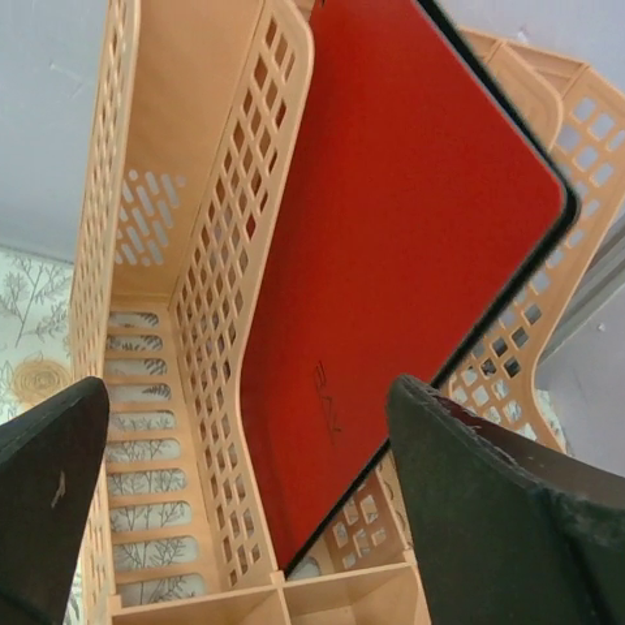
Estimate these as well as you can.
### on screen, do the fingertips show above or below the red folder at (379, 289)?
Below

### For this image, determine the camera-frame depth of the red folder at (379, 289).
Roughly 233 millimetres

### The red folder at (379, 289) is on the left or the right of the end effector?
Right

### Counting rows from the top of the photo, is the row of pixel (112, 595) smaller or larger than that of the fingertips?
Larger

